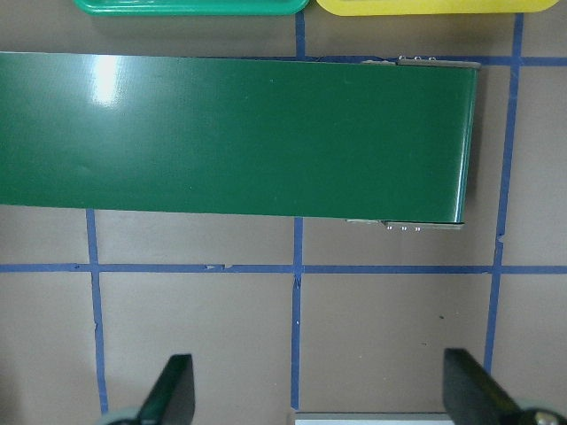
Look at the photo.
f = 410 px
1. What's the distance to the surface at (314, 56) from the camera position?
Looking through the camera, the surface at (314, 56) is about 453 mm away.
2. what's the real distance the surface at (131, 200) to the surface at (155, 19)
The direct distance between the surface at (131, 200) and the surface at (155, 19) works out to 203 mm.
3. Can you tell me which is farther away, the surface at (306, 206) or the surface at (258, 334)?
Of the surface at (306, 206) and the surface at (258, 334), the more distant from the viewpoint is the surface at (258, 334).
